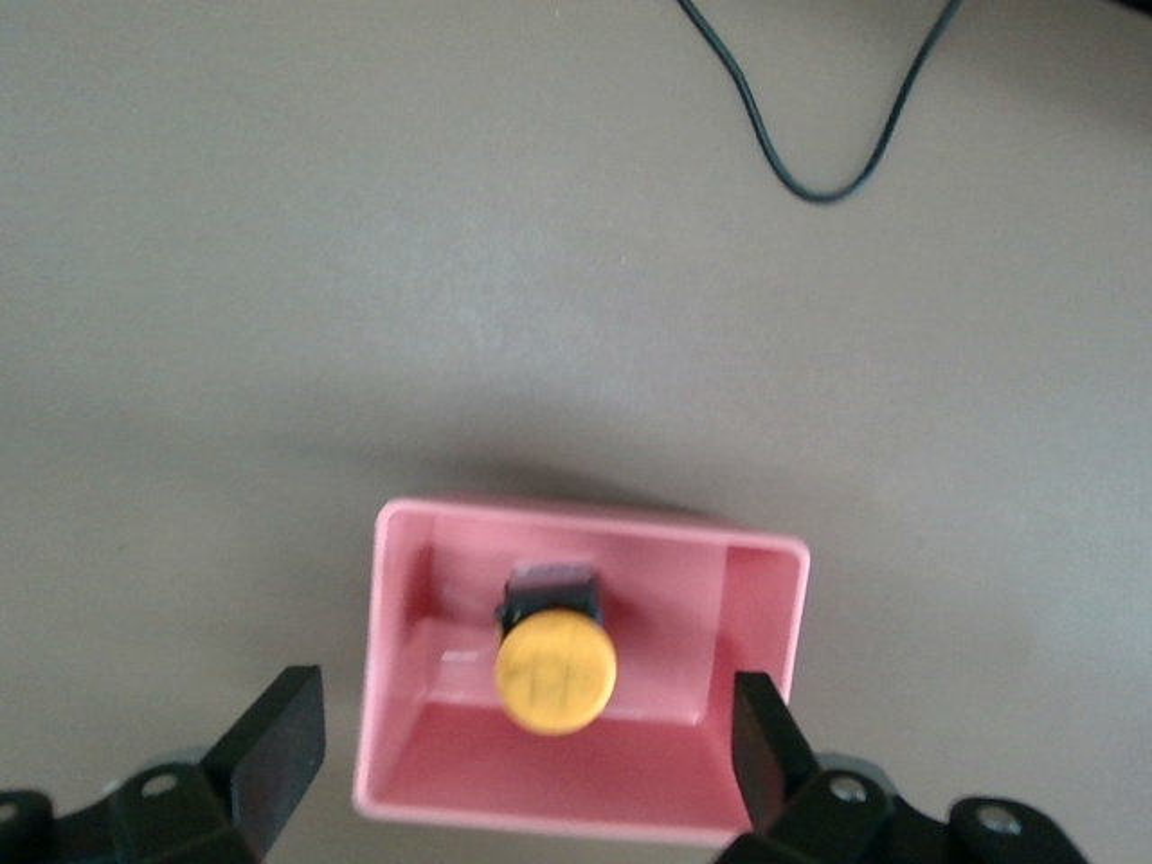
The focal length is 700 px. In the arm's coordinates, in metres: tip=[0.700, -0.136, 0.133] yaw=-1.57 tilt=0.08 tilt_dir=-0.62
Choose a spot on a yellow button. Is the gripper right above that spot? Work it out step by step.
Yellow button: at (558, 656)
Spot straight below the gripper: (536, 610)
Offset right in the image ≈ 0.007 m
Offset up in the image ≈ -0.014 m
Image right, in the arm's axes = (cos(yaw), sin(yaw)) = (cos(-1.57), sin(-1.57)) = (0.001, -1.000)
Image up, in the arm's axes = (-sin(yaw), cos(yaw)) = (1.000, 0.001)
Move = offset right × image right + offset up × image up = 0.007 × (0.001, -1.000) + (-0.014) × (1.000, 0.001) = (-0.014, -0.007) m
Target = tip + move = (0.700, -0.136) + (-0.014, -0.007) = (0.686, -0.143) m
Length of the move = √((-0.014)² + (-0.007)²) = 0.016 m
Lined up (within 0.02 m)? 0.016 < 0.02, so yes
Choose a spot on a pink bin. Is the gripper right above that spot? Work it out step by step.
Pink bin: at (702, 598)
Spot straight below the gripper: (536, 610)
Offset right in the image ≈ 0.072 m
Offset up in the image ≈ -0.020 m
Image right, in the arm's axes = (cos(yaw), sin(yaw)) = (cos(-1.57), sin(-1.57)) = (0.001, -1.000)
Image up, in the arm's axes = (-sin(yaw), cos(yaw)) = (1.000, 0.001)
Move = offset right × image right + offset up × image up = 0.072 × (0.001, -1.000) + (-0.020) × (1.000, 0.001) = (-0.020, -0.072) m
Target = tip + move = (0.700, -0.136) + (-0.020, -0.072) = (0.680, -0.208) m
Length of the move = √((-0.020)² + (-0.072)²) = 0.075 m
Lined up (within 0.02 m)? 0.075 ≥ 0.02, so no
